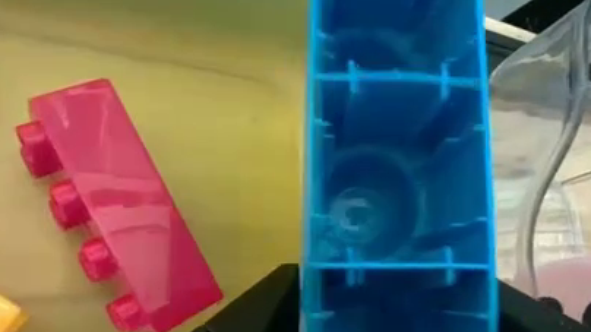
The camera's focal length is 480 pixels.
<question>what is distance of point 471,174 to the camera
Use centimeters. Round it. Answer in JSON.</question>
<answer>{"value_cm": 9}</answer>
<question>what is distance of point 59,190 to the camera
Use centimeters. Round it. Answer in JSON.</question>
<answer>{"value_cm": 11}</answer>
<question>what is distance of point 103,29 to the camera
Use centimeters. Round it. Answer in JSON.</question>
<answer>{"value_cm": 16}</answer>
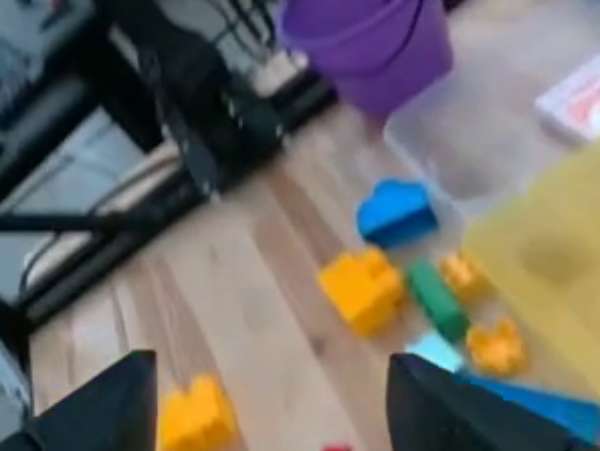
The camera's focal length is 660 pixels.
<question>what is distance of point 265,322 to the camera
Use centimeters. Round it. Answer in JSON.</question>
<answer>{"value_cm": 62}</answer>
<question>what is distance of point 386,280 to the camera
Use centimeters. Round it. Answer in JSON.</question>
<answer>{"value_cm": 55}</answer>
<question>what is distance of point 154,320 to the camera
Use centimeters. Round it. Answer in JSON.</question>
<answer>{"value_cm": 71}</answer>
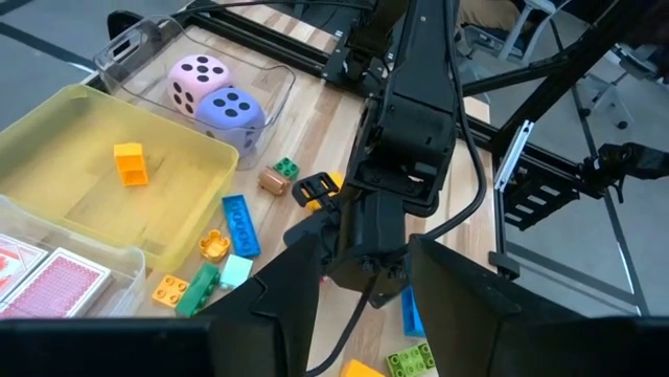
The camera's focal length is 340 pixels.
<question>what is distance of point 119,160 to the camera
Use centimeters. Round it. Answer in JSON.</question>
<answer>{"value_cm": 44}</answer>
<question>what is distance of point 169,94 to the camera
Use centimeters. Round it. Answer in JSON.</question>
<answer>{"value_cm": 55}</answer>
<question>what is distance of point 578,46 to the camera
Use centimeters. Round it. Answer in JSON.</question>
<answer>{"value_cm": 57}</answer>
